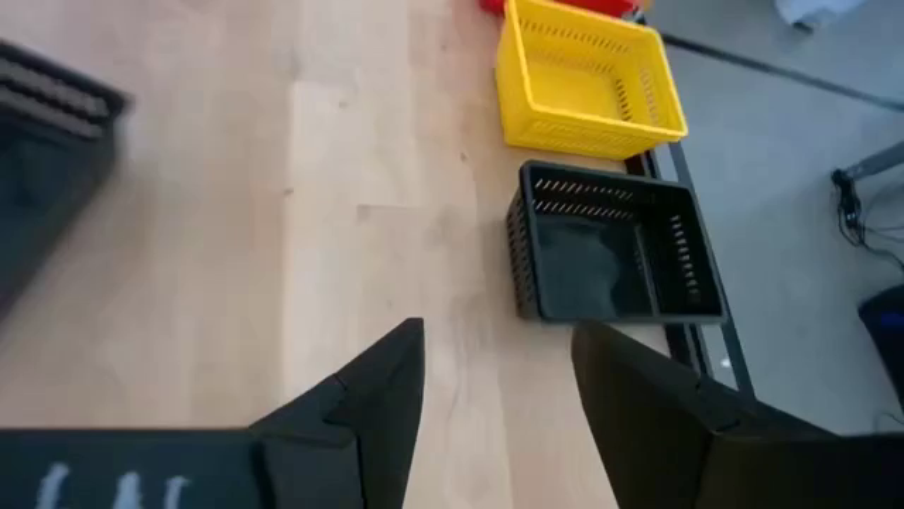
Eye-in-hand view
Is the yellow basket seen at (588, 96) more or less of a hazard to an arm working on the left side of the view than to one on the right?
Answer:
less
If an object sitting exactly at the photo's centre swapped places with the yellow basket seen at (588, 96), which way would the yellow basket seen at (588, 96) move, right or left?
Answer:
left
